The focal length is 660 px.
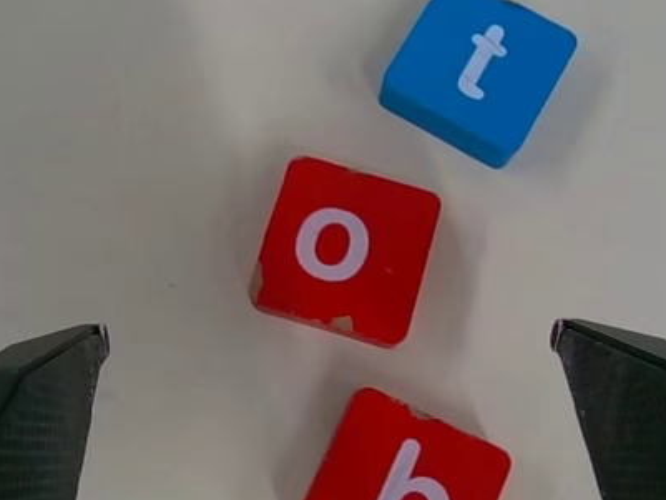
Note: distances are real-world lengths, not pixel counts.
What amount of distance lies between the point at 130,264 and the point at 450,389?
2.70 inches

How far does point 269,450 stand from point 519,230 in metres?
0.067

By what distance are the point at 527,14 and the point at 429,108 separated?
0.032m

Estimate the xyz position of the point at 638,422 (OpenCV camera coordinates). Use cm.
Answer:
(3.8, 2.2, 8.2)

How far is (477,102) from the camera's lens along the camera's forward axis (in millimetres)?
138

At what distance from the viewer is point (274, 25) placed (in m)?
0.148

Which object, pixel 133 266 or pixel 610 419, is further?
pixel 133 266

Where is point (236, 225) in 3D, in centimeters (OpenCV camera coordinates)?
(-2.0, -0.5, 13.3)

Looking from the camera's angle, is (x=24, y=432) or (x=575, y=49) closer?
(x=24, y=432)

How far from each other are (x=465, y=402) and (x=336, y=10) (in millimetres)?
89

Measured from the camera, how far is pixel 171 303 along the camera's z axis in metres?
0.128

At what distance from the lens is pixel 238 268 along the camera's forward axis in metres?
0.131

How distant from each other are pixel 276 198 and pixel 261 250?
0.45 inches

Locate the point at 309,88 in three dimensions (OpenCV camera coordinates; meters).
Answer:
(-0.005, -0.034, 0.142)

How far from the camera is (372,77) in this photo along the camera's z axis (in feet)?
0.470

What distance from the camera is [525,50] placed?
143 millimetres

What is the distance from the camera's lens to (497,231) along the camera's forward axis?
0.449ft

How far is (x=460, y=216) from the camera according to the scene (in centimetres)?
13.8

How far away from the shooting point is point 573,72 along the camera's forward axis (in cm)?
14.7

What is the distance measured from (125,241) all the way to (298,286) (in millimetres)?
37

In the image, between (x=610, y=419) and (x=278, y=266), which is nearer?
(x=610, y=419)
